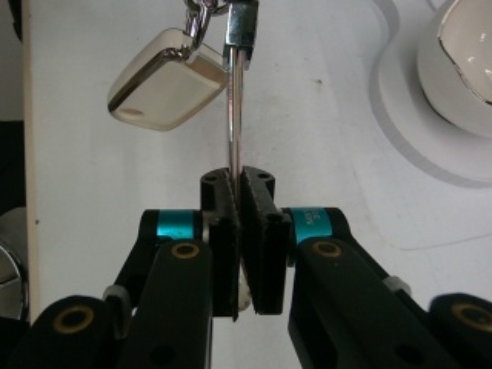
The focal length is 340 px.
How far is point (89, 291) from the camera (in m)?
0.24
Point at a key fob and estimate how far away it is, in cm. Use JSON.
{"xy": [166, 85], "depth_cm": 14.1}
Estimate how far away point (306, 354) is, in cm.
6.9
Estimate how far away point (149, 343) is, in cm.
4.7
